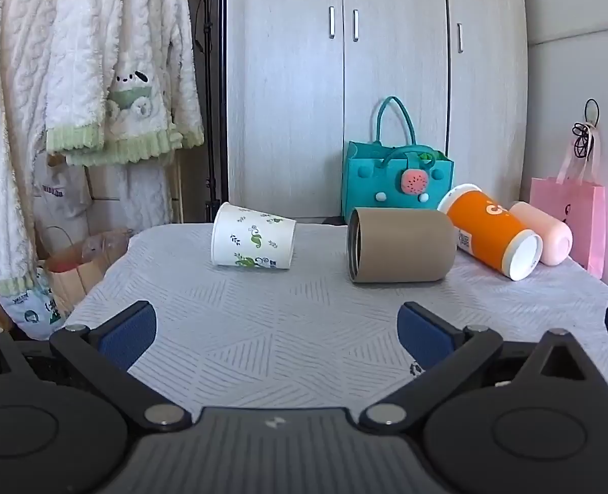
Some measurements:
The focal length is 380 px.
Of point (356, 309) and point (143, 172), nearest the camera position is point (356, 309).
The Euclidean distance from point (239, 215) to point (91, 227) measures 112.8 centimetres.
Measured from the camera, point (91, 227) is 124.8 centimetres away.
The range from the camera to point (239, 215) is 38.2 centimetres.
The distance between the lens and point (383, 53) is 100.4 centimetres.
